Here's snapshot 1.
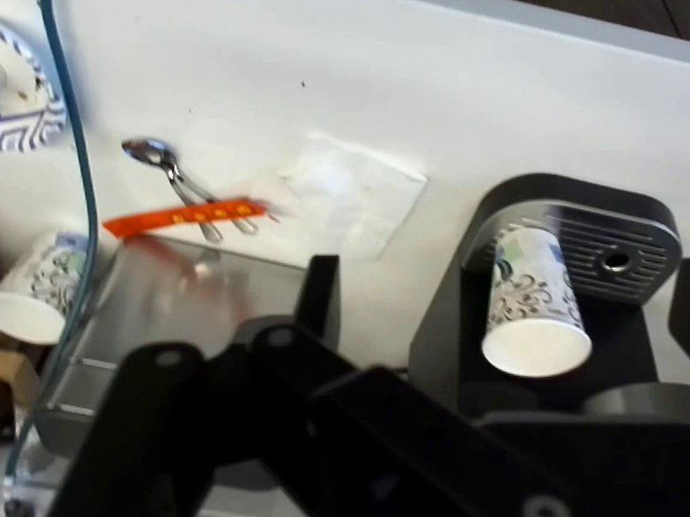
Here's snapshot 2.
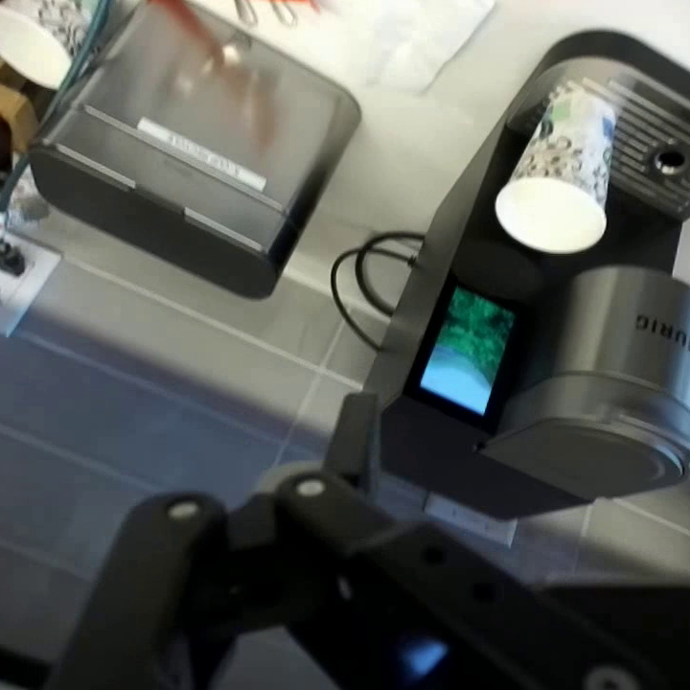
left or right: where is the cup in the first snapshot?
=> left
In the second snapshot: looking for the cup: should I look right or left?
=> right
